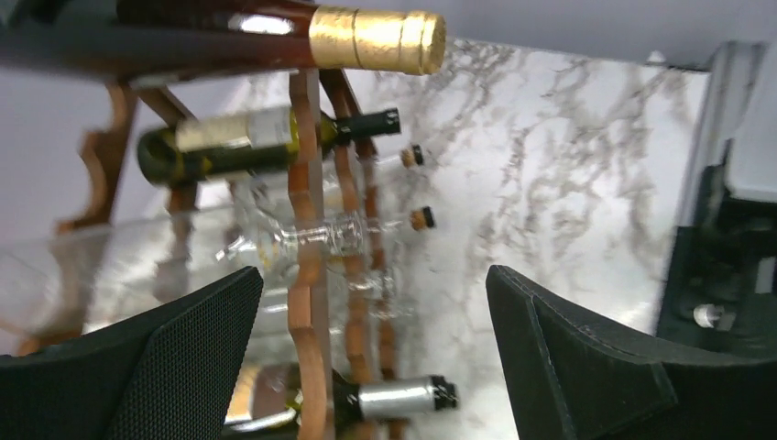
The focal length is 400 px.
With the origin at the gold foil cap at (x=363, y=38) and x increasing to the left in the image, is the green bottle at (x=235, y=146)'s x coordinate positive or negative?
positive
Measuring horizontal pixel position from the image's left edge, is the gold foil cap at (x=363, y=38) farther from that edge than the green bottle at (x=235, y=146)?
yes
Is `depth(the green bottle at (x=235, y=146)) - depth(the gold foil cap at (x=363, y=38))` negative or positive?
positive
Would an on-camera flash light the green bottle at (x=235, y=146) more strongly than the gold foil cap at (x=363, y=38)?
no
